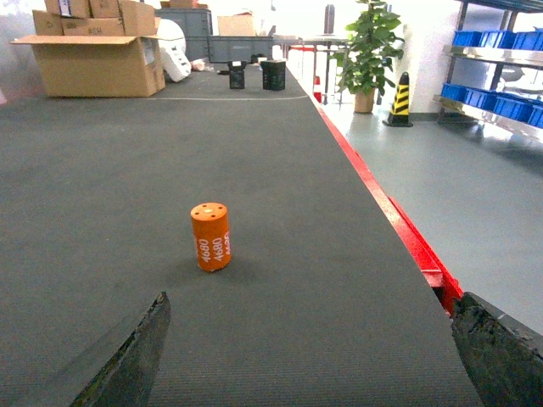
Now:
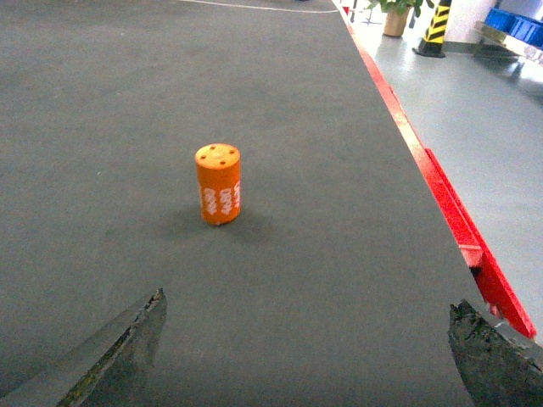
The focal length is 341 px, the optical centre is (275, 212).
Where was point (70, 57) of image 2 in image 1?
[78, 151]
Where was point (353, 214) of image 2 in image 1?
[329, 253]
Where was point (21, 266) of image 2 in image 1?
[42, 318]
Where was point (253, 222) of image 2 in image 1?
[242, 267]
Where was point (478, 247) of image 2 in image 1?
[439, 270]
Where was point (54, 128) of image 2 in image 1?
[67, 207]
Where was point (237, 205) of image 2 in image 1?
[227, 253]
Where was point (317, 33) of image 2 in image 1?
[291, 115]
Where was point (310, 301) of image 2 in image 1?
[295, 324]
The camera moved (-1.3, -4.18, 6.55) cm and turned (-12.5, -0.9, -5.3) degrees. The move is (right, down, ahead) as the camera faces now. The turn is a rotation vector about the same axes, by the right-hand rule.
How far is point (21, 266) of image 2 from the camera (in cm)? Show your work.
Same point in image 1: (42, 318)
Lens distortion: small
With the camera's turn undone = (42, 318) rotated by (12.5, 0.9, 5.3) degrees = (53, 219)
Disparity in y = 219 - 266 = -47 px
Pixels from centre = 219 - 212 = 7 px
Depth = (focal length · move down - pixels from centre · move ahead) / disparity = (341 · (-4.18) - 7 · 6.55) / (-47) = (-1425.38 - 45.85) / (-47) = -1471.23 / (-47) = 31.3 cm
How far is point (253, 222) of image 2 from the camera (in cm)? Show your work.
Same point in image 1: (242, 267)
Lens distortion: small
With the camera's turn undone = (242, 267) rotated by (12.5, 0.9, 5.3) degrees = (246, 189)
Disparity in y = 189 - 222 = -33 px
Pixels from centre = 189 - 212 = -23 px
Depth = (focal length · move down - pixels from centre · move ahead) / disparity = (341 · (-4.18) - (-23) · 6.55) / (-33) = (-1425.38 - (-150.65)) / (-33) = -1274.73 / (-33) = 38.6 cm
